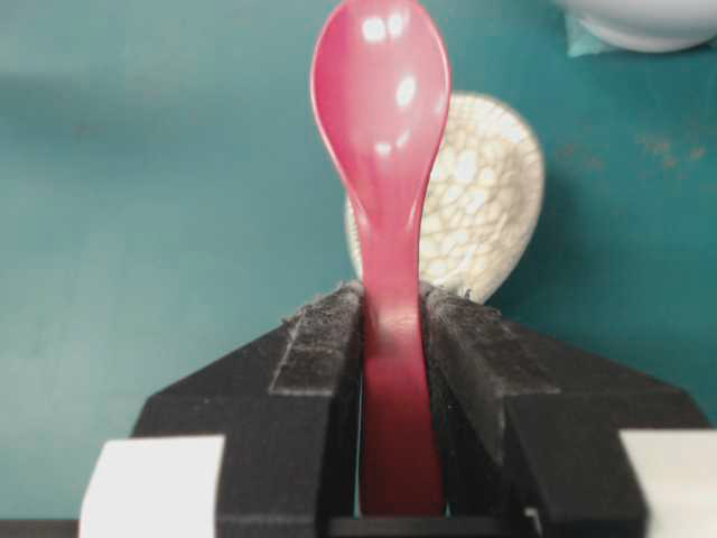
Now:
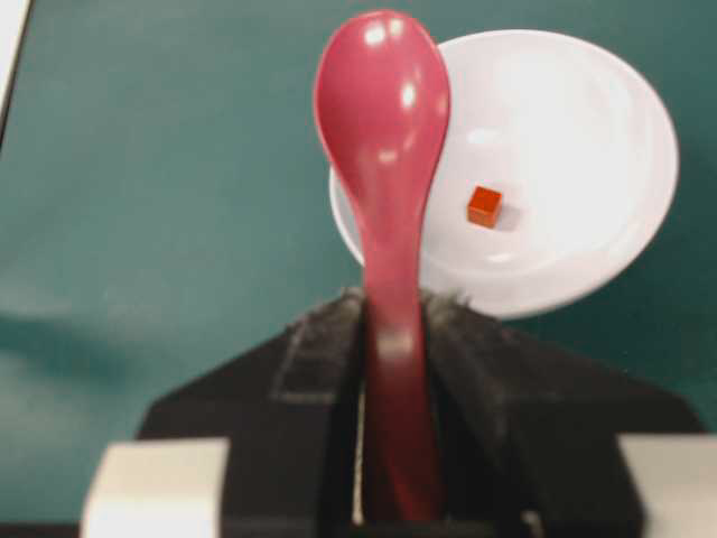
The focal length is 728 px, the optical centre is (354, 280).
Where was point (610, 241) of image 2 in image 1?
out of view
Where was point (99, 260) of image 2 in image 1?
[147, 16]
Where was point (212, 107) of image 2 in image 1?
out of view
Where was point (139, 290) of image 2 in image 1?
[198, 48]
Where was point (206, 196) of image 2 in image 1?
out of view
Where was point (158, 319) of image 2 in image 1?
[222, 80]
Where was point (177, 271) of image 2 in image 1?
[250, 30]
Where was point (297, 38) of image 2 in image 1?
out of view
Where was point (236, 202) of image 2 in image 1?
out of view
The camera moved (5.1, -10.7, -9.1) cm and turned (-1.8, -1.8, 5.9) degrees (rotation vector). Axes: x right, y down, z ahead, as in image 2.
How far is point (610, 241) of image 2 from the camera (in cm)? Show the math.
Same point in image 1: out of view, so can't triangulate
Depth ≈ 31.5 cm
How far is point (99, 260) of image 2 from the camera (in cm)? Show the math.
Same point in image 1: (147, 16)
Lens distortion: small
With the camera's turn undone = (147, 16) rotated by (1.8, 1.8, -5.9) degrees = (142, 14)
Disparity in y = 14 - 260 = -246 px
Pixels from centre = 14 - 280 = -266 px
Depth = (focal length * move down - pixels from centre * move ahead) / disparity = (728 * (-10.7) - (-266) * (-9.1)) / (-246) = (-7789.6 - 2420.6) / (-246) = -10210.2 / (-246) = 41.5 cm
